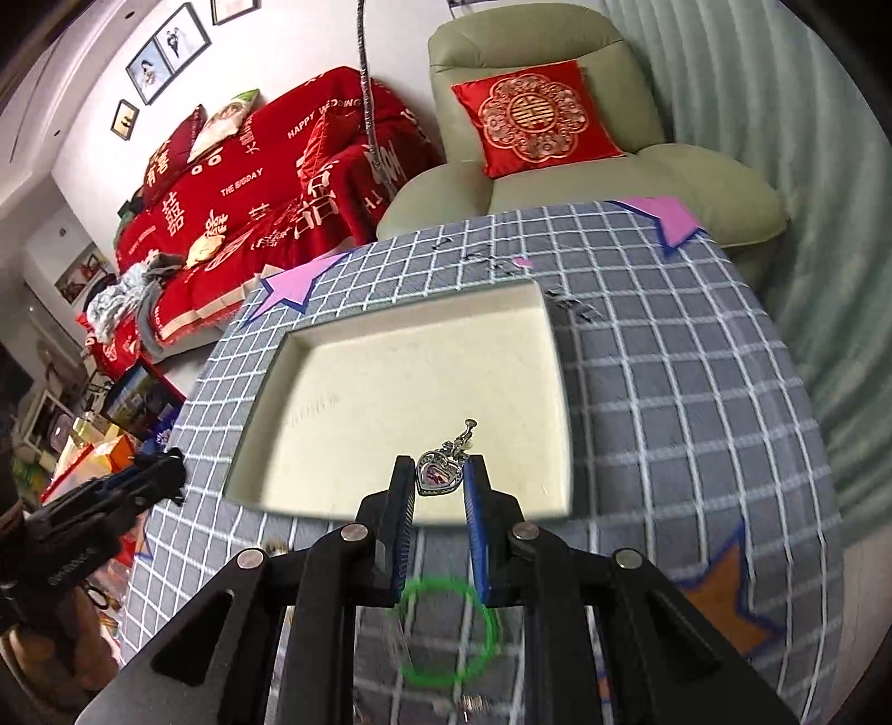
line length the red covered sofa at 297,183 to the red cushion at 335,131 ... 20.3 in.
